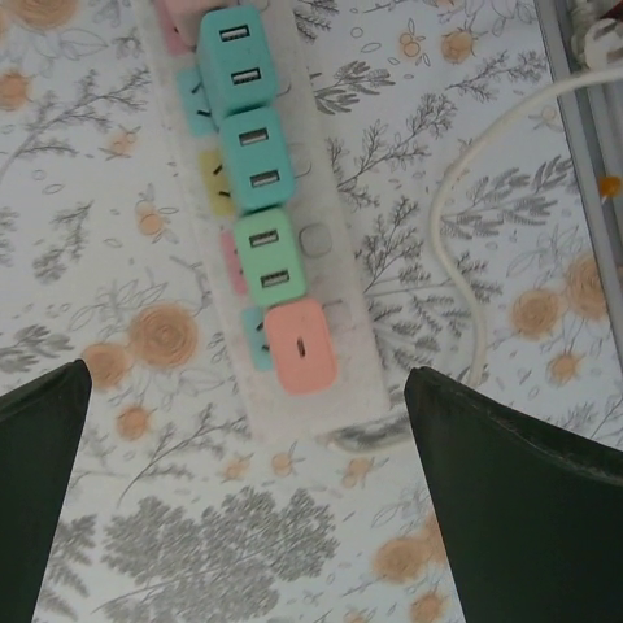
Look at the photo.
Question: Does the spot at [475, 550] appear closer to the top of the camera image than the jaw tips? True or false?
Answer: false

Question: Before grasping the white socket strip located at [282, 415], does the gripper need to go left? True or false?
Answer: false

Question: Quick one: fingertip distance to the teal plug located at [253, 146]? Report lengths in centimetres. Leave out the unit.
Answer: 11.1

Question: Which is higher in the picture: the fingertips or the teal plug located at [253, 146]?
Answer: the teal plug located at [253, 146]

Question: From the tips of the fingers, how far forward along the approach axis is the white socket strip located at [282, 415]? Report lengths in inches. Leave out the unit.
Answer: 2.1

